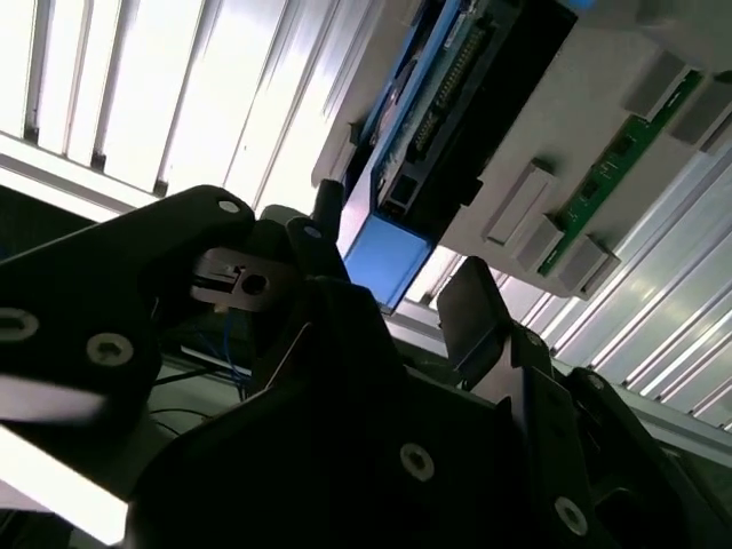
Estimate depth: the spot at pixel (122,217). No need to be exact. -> 9cm
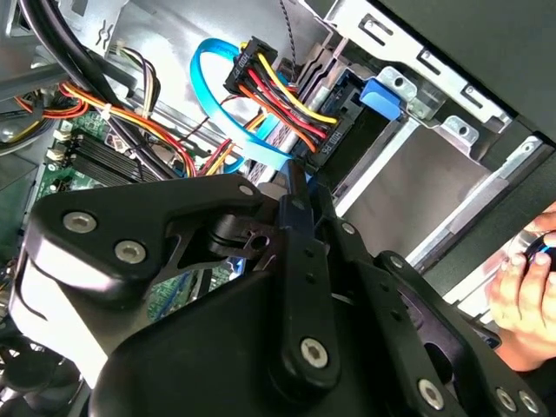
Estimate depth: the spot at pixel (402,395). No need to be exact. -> 6cm
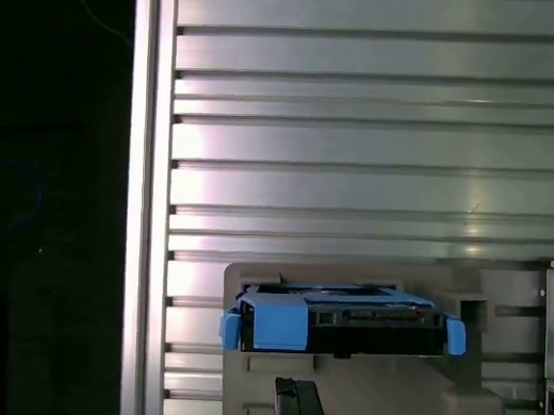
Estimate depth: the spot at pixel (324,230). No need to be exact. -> 36cm
